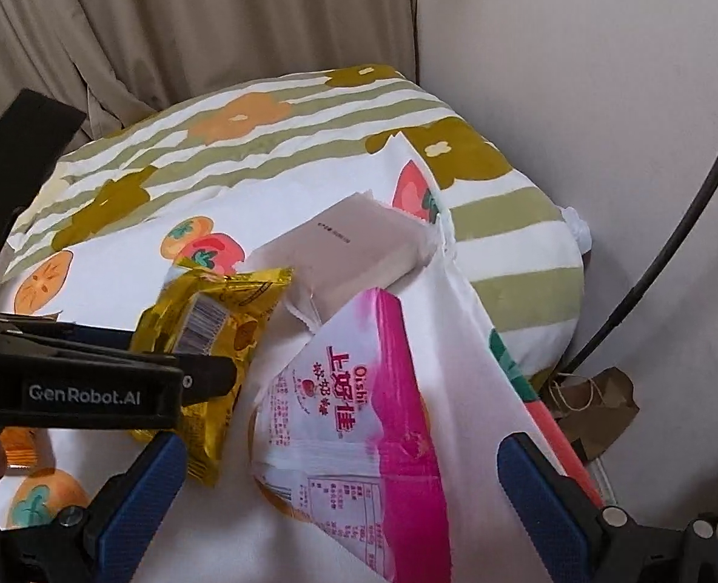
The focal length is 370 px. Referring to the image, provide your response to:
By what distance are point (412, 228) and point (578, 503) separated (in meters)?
0.179

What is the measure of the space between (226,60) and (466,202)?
40.58 inches

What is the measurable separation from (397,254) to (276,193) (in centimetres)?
14.1

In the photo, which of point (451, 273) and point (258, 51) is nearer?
point (451, 273)

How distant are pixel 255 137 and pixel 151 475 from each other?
32.94 inches

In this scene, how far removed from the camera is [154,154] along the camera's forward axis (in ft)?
2.628

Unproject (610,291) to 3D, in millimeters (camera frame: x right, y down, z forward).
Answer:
(512, -13, 633)

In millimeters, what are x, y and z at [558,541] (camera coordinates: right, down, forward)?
(47, 55, 62)

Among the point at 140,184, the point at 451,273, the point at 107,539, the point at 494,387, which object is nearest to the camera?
the point at 107,539

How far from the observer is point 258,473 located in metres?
0.147

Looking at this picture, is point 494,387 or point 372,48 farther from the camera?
point 372,48

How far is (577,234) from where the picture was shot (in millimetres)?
647

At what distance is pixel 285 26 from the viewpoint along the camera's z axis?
1049mm

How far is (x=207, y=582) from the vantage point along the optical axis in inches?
4.70

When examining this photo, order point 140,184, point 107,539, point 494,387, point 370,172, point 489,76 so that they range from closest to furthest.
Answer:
point 107,539 < point 494,387 < point 370,172 < point 140,184 < point 489,76

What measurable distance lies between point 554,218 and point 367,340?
0.507m

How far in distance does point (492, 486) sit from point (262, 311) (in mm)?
131

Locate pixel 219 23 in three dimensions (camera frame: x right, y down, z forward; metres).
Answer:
(-0.440, -0.909, 0.937)

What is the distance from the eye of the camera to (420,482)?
0.326 ft

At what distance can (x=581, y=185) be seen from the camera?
25.47 inches

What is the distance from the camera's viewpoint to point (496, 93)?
0.824m

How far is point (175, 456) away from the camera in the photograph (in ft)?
0.293

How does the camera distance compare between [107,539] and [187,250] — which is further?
[187,250]
